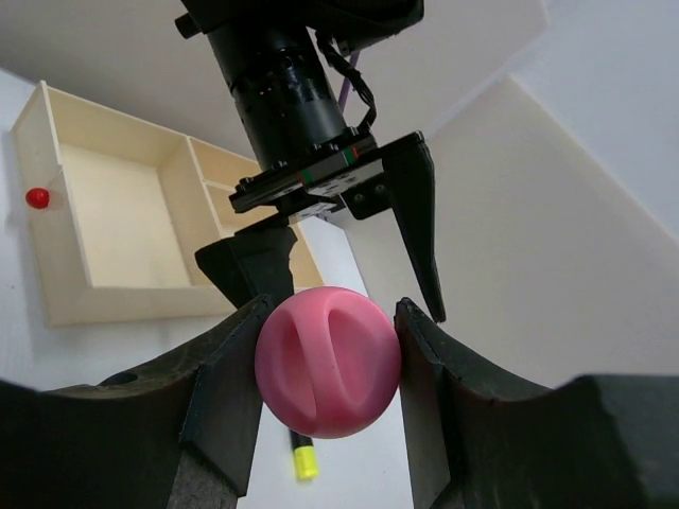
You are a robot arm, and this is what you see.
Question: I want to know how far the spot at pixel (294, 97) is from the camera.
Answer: 21.4 cm.

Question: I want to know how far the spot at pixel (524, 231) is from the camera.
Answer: 69.9 cm.

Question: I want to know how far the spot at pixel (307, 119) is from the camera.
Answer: 21.5 cm.

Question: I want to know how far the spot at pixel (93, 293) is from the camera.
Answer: 33.7 cm.

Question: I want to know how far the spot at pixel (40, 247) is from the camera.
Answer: 37.1 cm.

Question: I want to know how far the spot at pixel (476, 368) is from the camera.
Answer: 8.3 cm.

